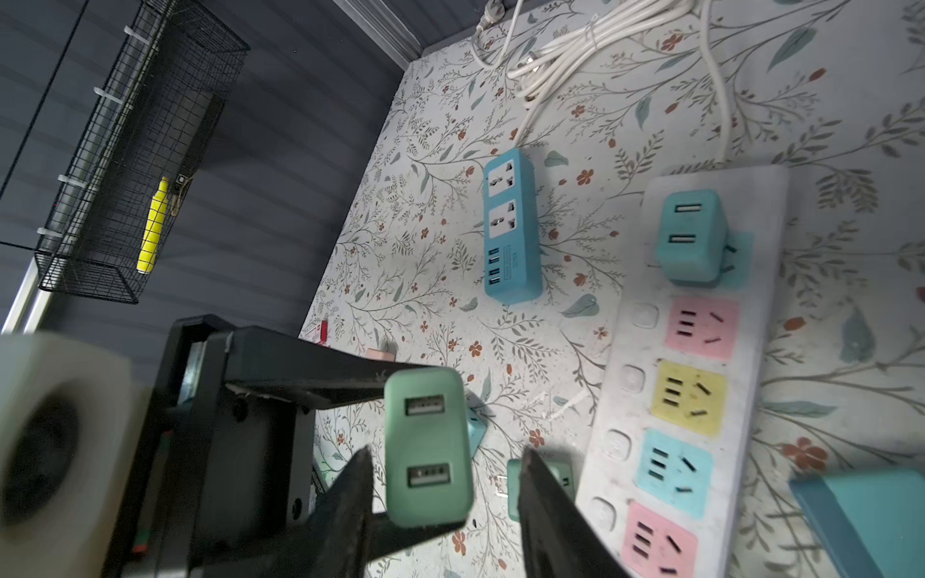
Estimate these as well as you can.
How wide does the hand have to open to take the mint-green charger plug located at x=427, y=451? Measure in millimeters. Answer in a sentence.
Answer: In reality, the mint-green charger plug located at x=427, y=451 is 25 millimeters wide.
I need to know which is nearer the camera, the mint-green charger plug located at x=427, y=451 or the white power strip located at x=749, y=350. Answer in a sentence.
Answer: Checking the mint-green charger plug located at x=427, y=451 against the white power strip located at x=749, y=350, the one with less depth is the mint-green charger plug.
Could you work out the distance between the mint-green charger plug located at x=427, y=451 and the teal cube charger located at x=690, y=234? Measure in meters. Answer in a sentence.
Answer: Going straight from the mint-green charger plug located at x=427, y=451 to the teal cube charger located at x=690, y=234 covers 0.180 meters.
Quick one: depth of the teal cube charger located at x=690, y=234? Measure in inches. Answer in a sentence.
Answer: From where the picture was taken, the teal cube charger located at x=690, y=234 is about 7.1 inches away.
